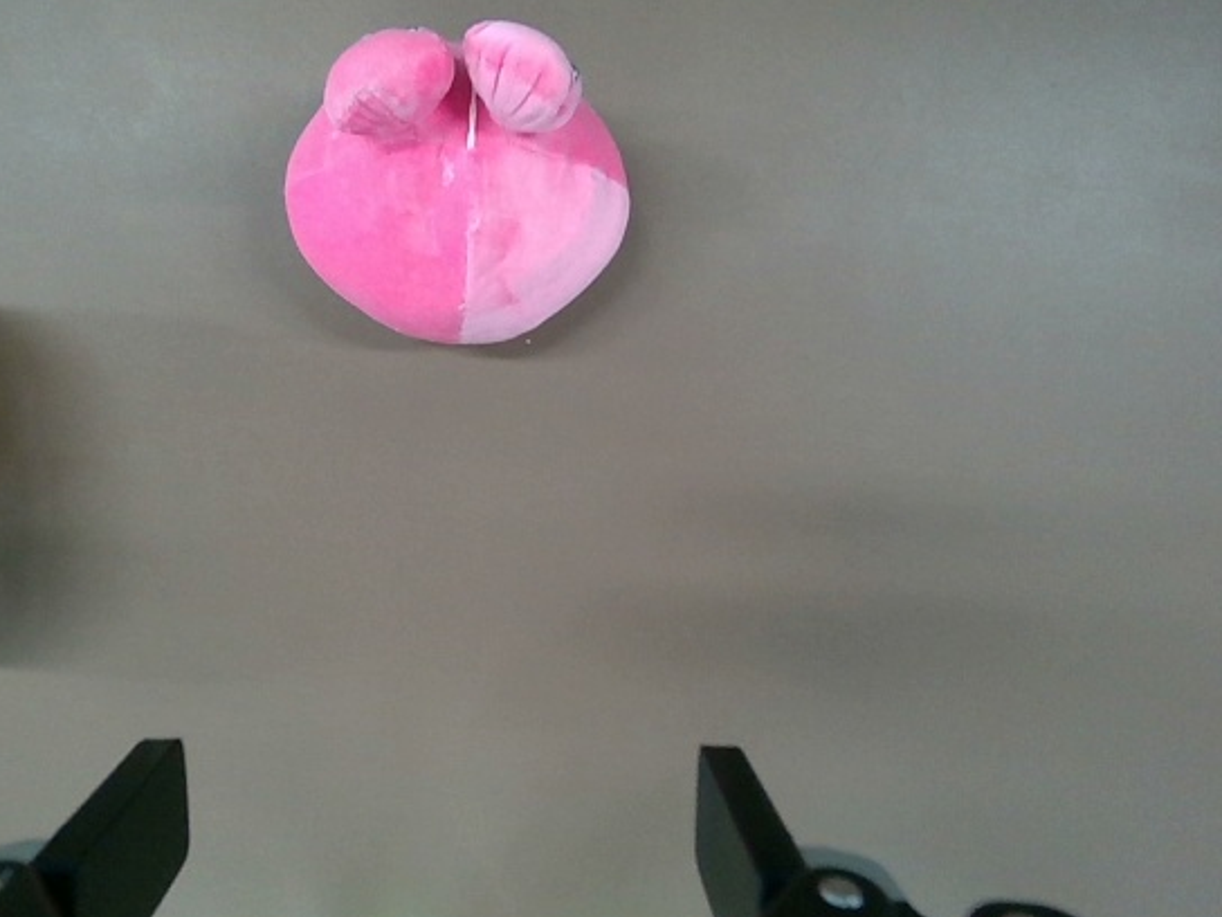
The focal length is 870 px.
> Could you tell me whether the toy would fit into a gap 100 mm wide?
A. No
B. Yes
A
